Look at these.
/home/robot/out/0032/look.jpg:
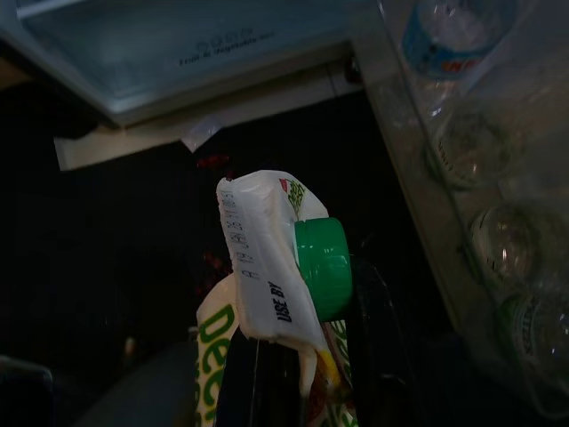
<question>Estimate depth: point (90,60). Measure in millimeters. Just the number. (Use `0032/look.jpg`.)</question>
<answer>543</answer>
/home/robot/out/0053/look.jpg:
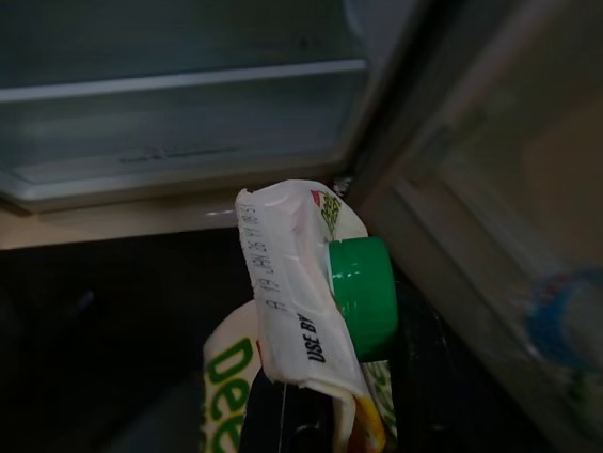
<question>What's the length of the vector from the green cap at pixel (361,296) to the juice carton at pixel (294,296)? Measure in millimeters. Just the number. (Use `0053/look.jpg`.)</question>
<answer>15</answer>
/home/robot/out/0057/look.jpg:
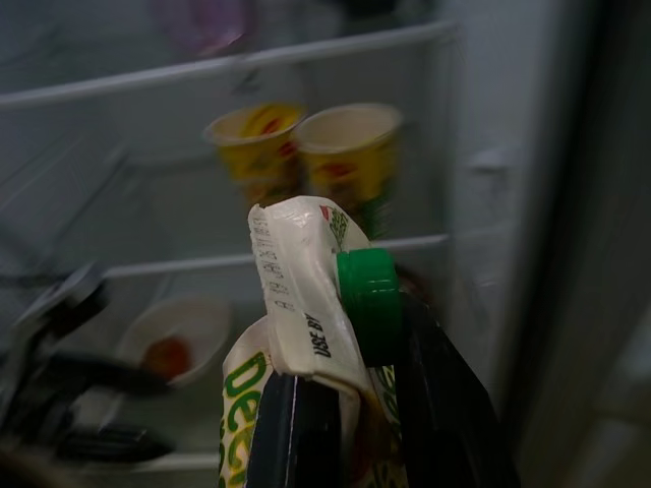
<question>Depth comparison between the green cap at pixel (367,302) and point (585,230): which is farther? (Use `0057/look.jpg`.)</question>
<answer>point (585,230)</answer>
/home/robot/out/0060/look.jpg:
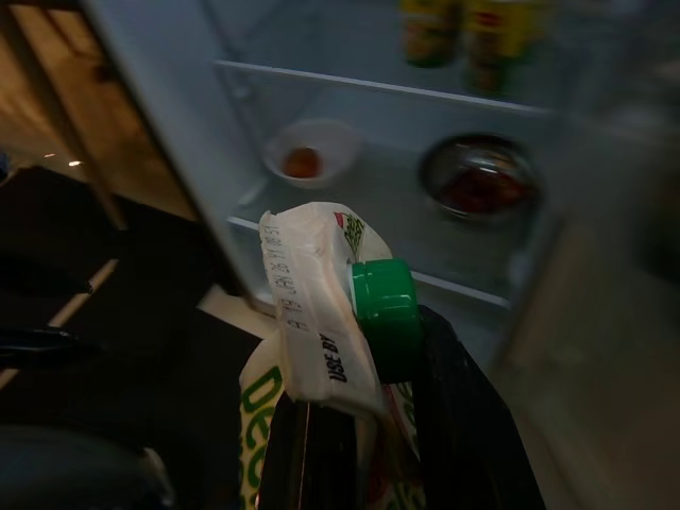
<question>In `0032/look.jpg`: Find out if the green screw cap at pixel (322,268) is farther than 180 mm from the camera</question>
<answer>No.</answer>
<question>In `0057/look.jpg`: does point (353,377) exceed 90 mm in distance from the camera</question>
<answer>No.</answer>
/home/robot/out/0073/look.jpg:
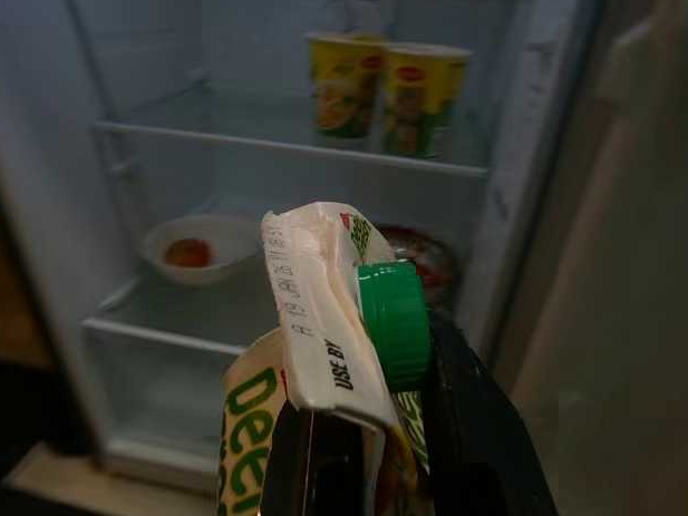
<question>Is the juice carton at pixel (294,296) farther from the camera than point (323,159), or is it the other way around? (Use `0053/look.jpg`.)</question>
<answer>point (323,159)</answer>
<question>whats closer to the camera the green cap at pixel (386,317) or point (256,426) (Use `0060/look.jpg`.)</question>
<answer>green cap at pixel (386,317)</answer>
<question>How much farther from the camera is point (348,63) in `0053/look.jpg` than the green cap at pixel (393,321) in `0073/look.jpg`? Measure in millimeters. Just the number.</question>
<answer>338</answer>
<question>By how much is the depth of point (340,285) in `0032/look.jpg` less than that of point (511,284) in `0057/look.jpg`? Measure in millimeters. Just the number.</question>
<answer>149</answer>
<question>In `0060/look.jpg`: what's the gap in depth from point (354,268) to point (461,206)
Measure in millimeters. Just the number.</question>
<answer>515</answer>
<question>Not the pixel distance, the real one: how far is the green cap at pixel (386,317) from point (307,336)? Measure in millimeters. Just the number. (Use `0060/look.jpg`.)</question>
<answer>17</answer>
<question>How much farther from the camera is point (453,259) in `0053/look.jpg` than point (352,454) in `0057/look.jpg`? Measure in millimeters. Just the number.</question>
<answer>387</answer>
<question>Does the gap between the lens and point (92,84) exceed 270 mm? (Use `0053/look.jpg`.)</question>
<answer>Yes.</answer>
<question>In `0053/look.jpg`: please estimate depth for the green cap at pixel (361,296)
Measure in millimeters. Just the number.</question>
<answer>82</answer>
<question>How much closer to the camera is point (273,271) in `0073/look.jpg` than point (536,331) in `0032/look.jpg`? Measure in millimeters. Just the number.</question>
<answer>159</answer>
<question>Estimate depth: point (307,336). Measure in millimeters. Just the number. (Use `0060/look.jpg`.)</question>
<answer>72</answer>
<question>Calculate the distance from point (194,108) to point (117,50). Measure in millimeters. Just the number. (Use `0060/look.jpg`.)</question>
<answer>123</answer>
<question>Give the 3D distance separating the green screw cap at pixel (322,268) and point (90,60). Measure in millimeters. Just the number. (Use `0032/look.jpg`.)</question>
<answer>597</answer>
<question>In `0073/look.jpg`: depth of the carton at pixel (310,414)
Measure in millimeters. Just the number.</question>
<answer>69</answer>
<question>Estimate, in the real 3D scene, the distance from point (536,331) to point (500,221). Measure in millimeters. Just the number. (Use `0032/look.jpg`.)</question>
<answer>77</answer>
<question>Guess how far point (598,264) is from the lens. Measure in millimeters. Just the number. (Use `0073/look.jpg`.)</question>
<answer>257</answer>
